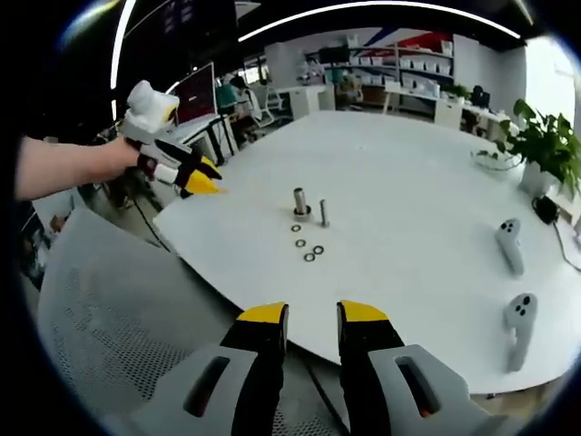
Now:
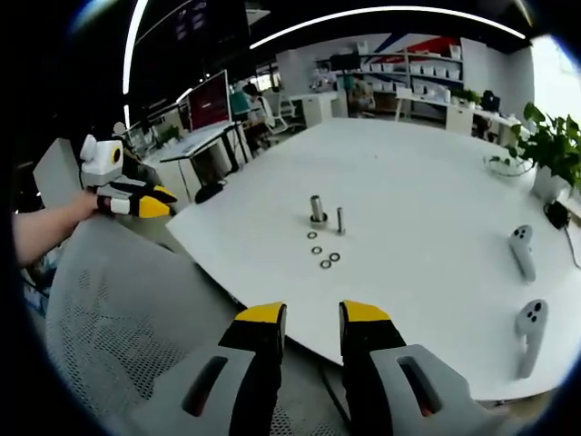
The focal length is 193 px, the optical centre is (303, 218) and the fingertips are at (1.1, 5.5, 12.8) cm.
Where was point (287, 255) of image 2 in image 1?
[271, 249]
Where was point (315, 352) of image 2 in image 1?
[308, 350]
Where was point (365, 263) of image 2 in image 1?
[350, 256]
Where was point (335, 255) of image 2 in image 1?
[319, 248]
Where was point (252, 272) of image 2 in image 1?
[238, 268]
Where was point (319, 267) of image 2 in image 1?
[303, 260]
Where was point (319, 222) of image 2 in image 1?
[302, 215]
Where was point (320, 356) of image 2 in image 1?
[313, 354]
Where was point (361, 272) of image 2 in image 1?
[346, 265]
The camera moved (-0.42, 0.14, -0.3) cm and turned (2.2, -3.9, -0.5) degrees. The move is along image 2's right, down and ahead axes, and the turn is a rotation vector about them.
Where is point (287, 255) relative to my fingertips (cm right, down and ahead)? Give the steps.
Same point in image 1: (271, 249)
Lens distortion: small
With the camera's turn undone = (271, 249) rotated by (-2.2, 3.9, 0.5) degrees = (284, 256)
Shift in x = 284 − 287 = -3 px, too small to triangulate
Depth ≈ 34.5 cm
Right of the camera ≈ -3.0 cm
Down from the camera ≈ 6.8 cm
From the fingertips = (right, down, depth) − fingertips = (-3.0, 6.8, 34.5) − (1.1, 5.5, 12.8) = (-4.1, 1.3, 21.7) cm
Is that point where the fingertips would close? no
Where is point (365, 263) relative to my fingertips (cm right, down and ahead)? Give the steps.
Same point in image 1: (350, 256)
Lens distortion: small
With the camera's turn undone = (350, 256) rotated by (-2.2, 3.9, 0.5) degrees = (364, 265)
Shift in y = 265 − 263 = 2 px, too small to triangulate
Depth ≈ 29.9 cm
Right of the camera ≈ 10.1 cm
Down from the camera ≈ 7.5 cm
From the fingertips = (right, down, depth) − fingertips = (10.1, 7.5, 29.9) − (1.1, 5.5, 12.8) = (9.0, 2.0, 17.1) cm
Is that point where the fingertips would close? no
